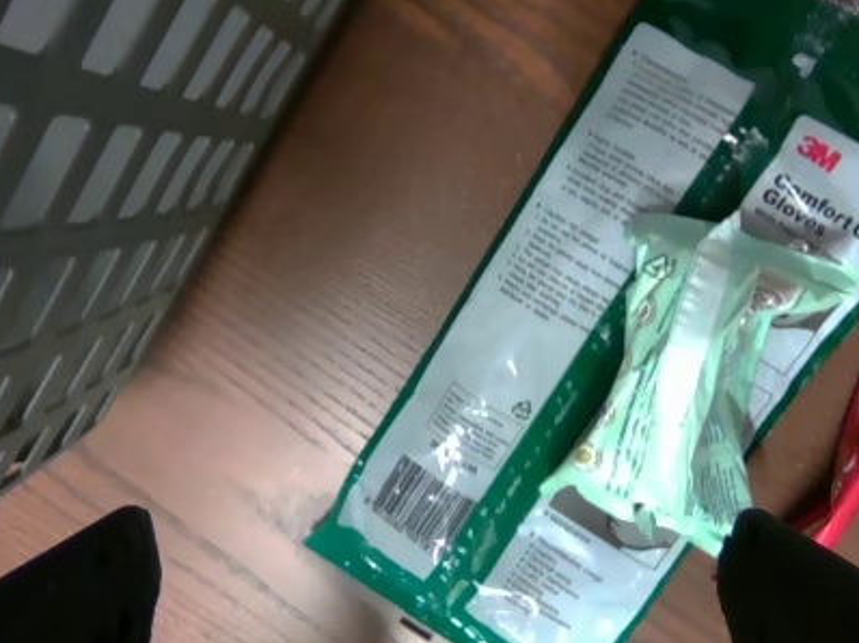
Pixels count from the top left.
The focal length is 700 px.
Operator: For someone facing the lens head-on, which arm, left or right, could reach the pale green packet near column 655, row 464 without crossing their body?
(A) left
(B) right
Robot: (A)
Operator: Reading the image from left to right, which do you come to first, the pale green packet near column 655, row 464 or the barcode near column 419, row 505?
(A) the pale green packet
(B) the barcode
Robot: (B)
